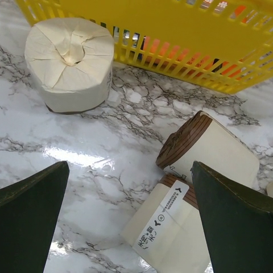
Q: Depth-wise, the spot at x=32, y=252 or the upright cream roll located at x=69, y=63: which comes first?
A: spot at x=32, y=252
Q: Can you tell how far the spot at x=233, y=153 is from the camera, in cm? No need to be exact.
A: 29
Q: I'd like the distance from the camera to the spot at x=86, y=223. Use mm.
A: 348
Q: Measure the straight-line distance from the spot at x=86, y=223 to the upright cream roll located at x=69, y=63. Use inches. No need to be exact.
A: 9
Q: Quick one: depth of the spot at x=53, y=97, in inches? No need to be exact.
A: 11
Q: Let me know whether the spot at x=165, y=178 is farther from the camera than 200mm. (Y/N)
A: Y.
